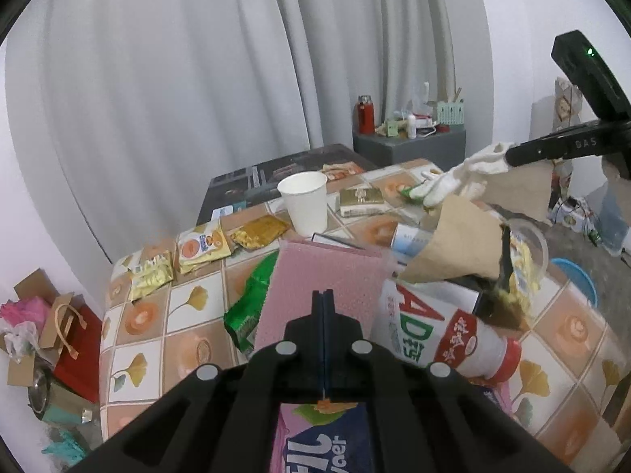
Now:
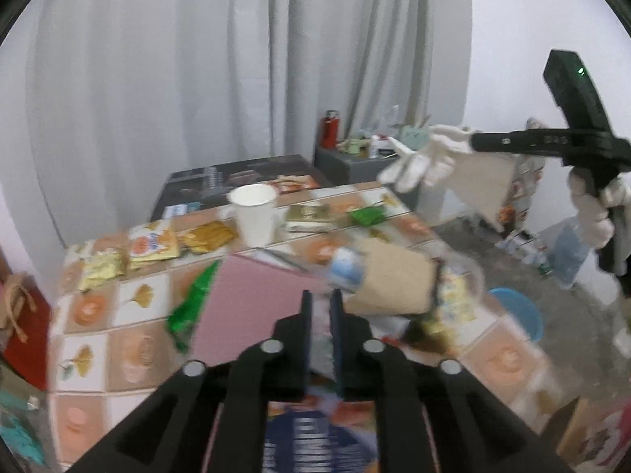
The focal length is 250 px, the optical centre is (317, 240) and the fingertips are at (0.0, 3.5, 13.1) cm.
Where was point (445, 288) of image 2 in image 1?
[513, 256]
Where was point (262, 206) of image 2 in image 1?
[313, 193]
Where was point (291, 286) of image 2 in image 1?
[356, 268]
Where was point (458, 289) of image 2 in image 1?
[524, 256]
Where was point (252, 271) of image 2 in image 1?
[312, 258]
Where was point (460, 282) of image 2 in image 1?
[524, 249]
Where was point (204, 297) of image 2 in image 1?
[261, 290]
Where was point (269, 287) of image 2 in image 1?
[332, 272]
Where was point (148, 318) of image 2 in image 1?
[204, 320]
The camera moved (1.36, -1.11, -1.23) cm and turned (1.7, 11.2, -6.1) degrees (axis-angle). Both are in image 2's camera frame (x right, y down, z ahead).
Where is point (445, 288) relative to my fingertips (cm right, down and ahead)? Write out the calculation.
Match in image 1: (513, 256)
Lens distortion: noticeable, but triangulation still works here
Without the rotation = (513, 256) rotated by (-1.7, -11.2, 6.1) degrees = (442, 277)
Shift in y = 277 - 288 = -11 px
Pixels from centre = 277 - 240 = 37 px
Depth = (focal length · move down - pixels from centre · move ahead) / shift = (250 · (-1.11) - 37 · (-1.23)) / (-11) = (-277.5 - (-45.51)) / (-11) = -231.99 / (-11) = 21.1 cm
Right of the camera ≈ 12.1 cm
Down from the camera ≈ 4.6 cm
Offset = (right, down, depth) - fingertips = (12.1, 4.6, 21.1) - (0.0, 3.5, 13.1) = (12.1, 1.1, 8.0) cm
Is that point where the fingertips would close? no
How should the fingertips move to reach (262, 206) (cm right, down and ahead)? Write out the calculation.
Match in image 1: (313, 193)
Lens distortion: small
Without the rotation = (313, 193) rotated by (-1.7, -11.2, 6.1) degrees = (268, 197)
Shift in y = 197 - 206 = -9 px, too small to triangulate
Depth ≈ 35.5 cm
Right of the camera ≈ -8.1 cm
Down from the camera ≈ -4.9 cm
Offset = (right, down, depth) - fingertips = (-8.1, -4.9, 35.5) - (0.0, 3.5, 13.1) = (-8.1, -8.4, 22.4) cm
Is that point where the fingertips would close? no
